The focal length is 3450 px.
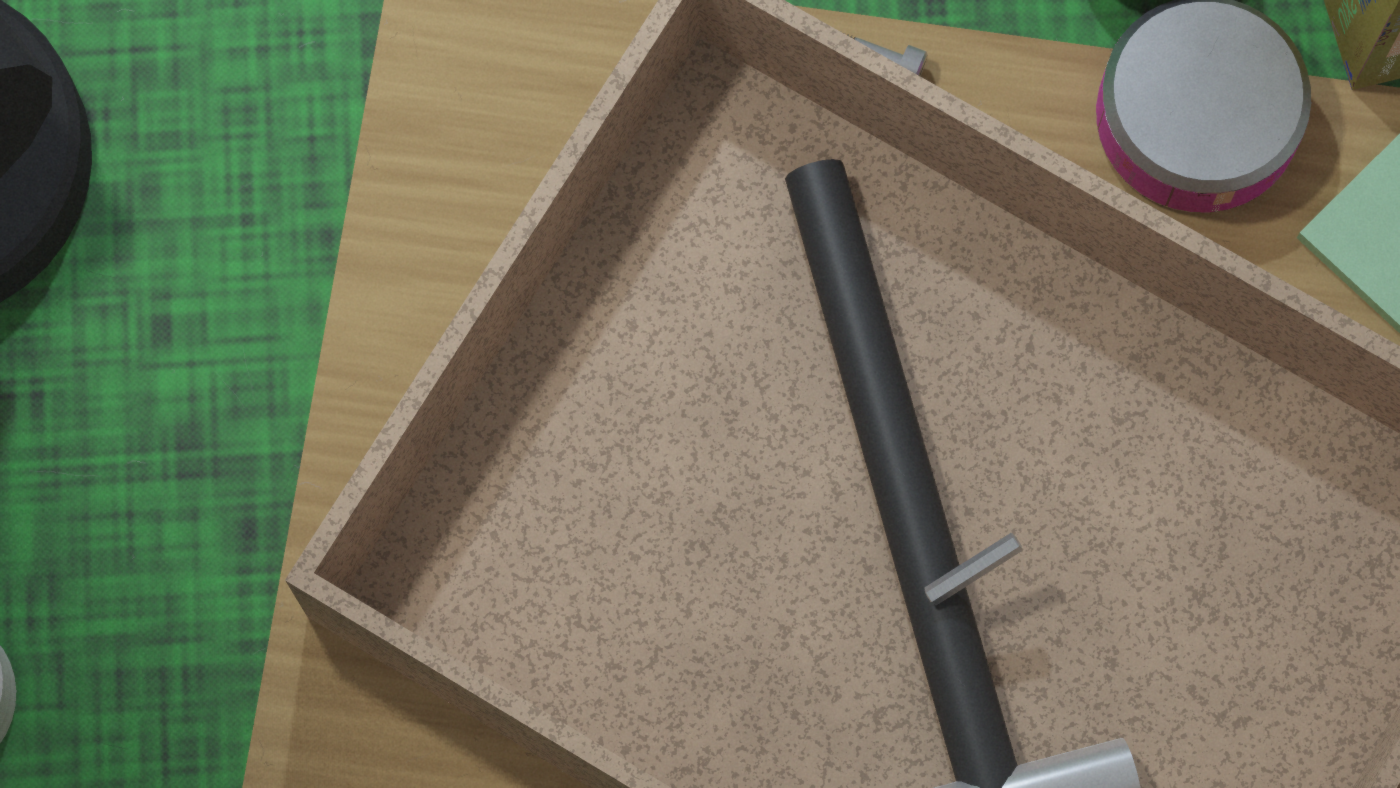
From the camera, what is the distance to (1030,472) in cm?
139.9

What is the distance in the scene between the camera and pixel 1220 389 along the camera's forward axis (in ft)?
4.616

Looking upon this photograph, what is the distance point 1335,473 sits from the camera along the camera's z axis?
1398 mm

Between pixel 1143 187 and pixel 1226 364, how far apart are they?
80 millimetres

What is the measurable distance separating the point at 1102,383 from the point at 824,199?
0.446 ft

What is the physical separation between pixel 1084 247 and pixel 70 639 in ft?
1.445

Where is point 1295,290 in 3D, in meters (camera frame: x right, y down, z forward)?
(0.231, -0.040, 1.343)

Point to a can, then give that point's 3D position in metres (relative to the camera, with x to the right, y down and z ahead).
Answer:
[1203,104], at (0.205, -0.118, 1.404)

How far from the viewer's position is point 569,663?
1.380 meters

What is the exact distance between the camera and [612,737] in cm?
137.2

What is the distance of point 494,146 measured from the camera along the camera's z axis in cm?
143.8

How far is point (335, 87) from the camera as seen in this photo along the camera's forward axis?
1445 millimetres

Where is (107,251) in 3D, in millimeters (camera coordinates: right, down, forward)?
(-245, -59, 1428)

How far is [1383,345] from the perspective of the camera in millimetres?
1337

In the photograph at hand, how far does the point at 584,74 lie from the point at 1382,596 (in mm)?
392
